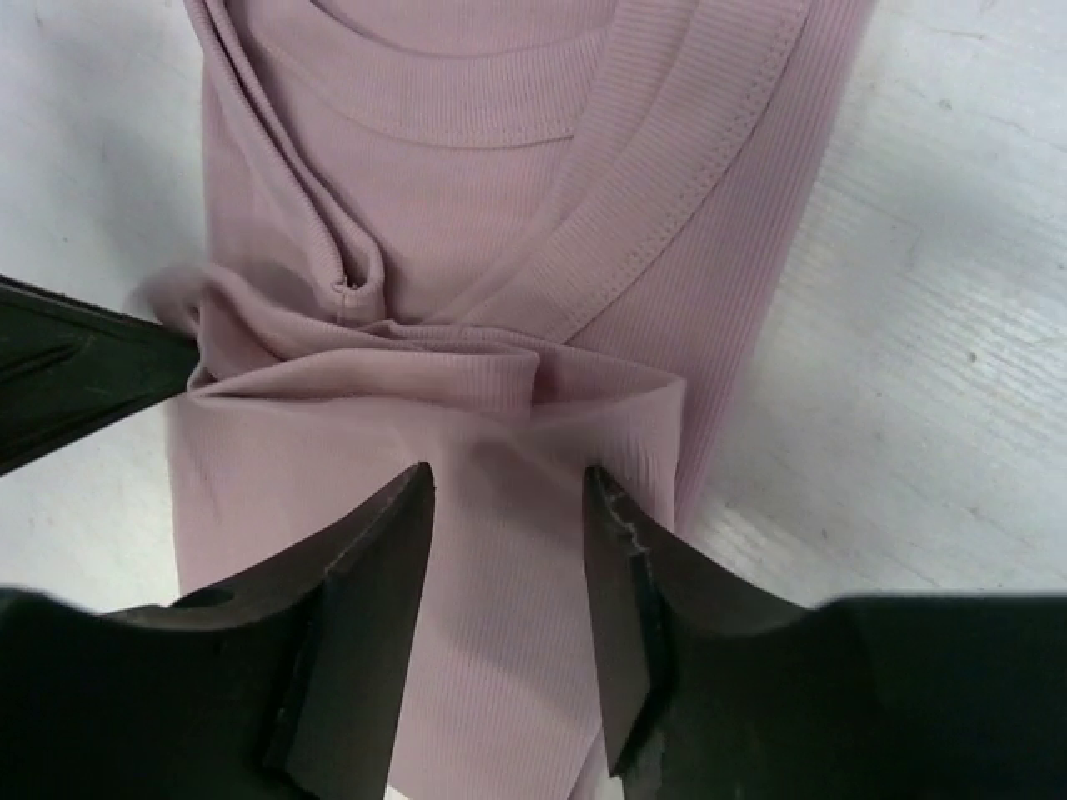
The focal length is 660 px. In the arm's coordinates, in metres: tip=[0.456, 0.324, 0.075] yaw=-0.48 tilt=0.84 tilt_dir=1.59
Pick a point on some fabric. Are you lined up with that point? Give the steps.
Fabric: pixel (502, 224)
Going straight down, the gripper lands at: (564, 454)
Offset right in the picture ≈ -0.030 m
Offset up in the picture ≈ 0.063 m
Picture right, in the arm's axes = (cos(yaw), sin(yaw)) = (cos(-0.48), sin(-0.48)) = (0.887, -0.462)
Picture up, in the arm's axes = (-sin(yaw), cos(yaw)) = (0.462, 0.887)
Move = offset right · picture right + offset up · picture up = -0.030 · (0.887, -0.462) + 0.063 · (0.462, 0.887) = (0.002, 0.070) m
Target = tip + move = (0.456, 0.324) + (0.002, 0.070) = (0.458, 0.394) m
Distance to move = √(0.002² + 0.070²) = 0.070 m
Lined up (within 0.02 m)? 0.070 ≥ 0.02, so no
